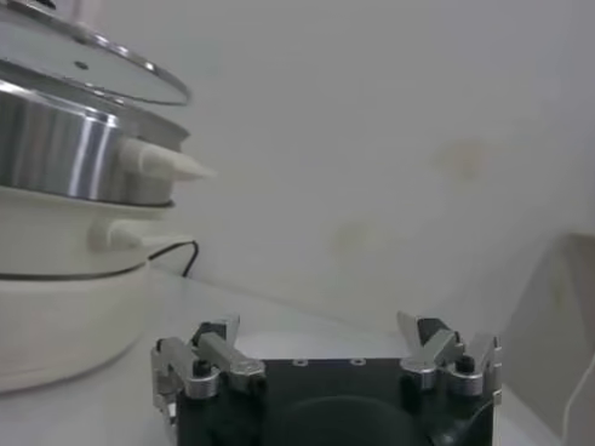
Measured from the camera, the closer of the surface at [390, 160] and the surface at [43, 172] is the surface at [43, 172].
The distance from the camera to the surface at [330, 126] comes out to 671 mm.
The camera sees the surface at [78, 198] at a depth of 273 mm.
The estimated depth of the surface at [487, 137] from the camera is 656 mm.
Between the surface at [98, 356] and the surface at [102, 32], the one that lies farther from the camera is the surface at [102, 32].
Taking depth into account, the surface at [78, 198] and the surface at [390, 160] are 506 mm apart.
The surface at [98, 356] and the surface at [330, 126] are 488 mm apart.
